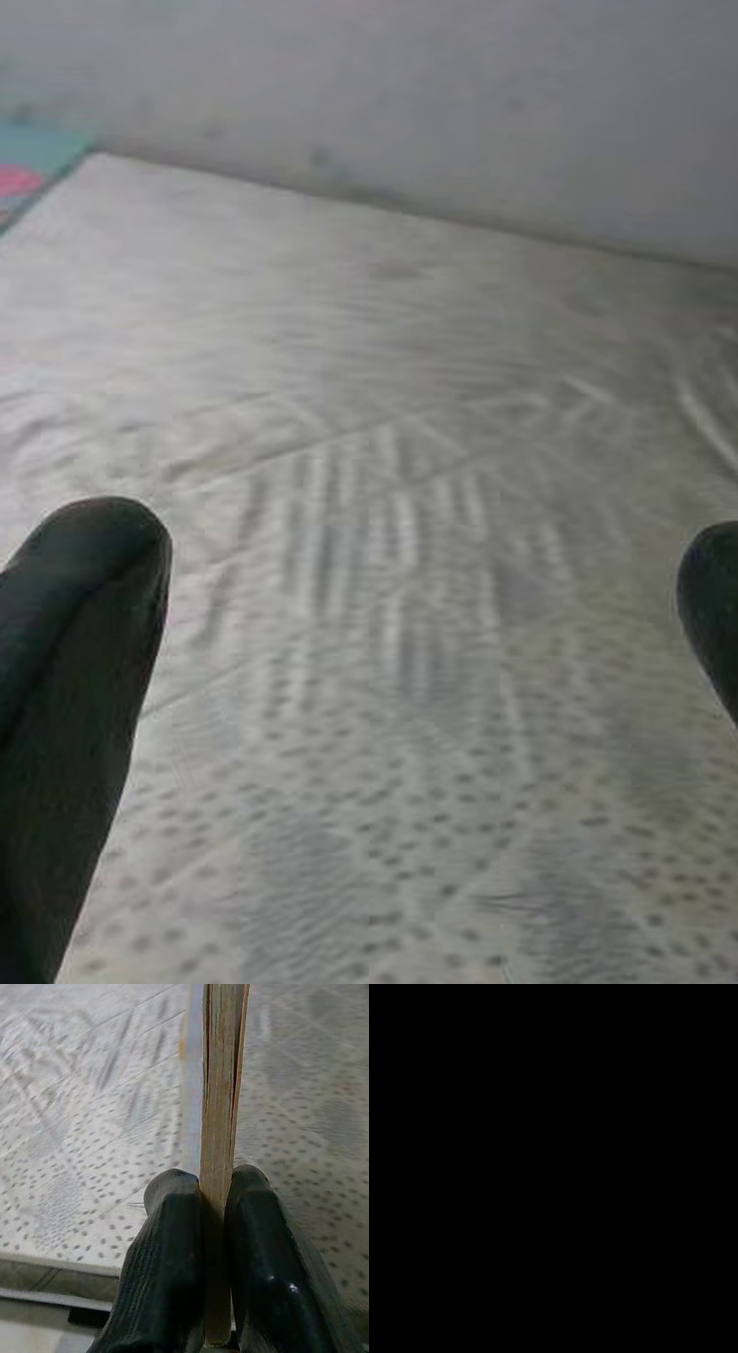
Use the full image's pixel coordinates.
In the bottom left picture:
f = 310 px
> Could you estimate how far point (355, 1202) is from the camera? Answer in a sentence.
That's 0.384 m.
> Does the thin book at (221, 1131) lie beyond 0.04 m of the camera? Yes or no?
Yes
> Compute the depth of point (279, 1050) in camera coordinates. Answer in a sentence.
Point (279, 1050) sits about 0.541 m away.
